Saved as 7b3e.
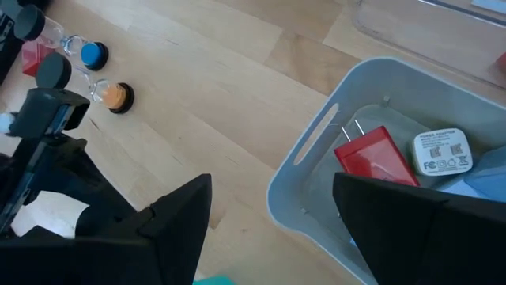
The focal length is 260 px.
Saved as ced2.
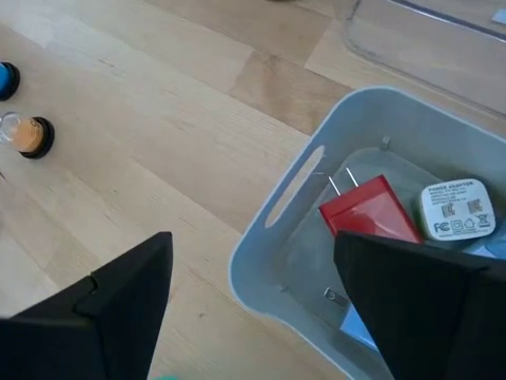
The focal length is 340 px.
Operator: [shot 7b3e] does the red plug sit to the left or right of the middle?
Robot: right
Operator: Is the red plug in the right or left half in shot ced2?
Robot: right
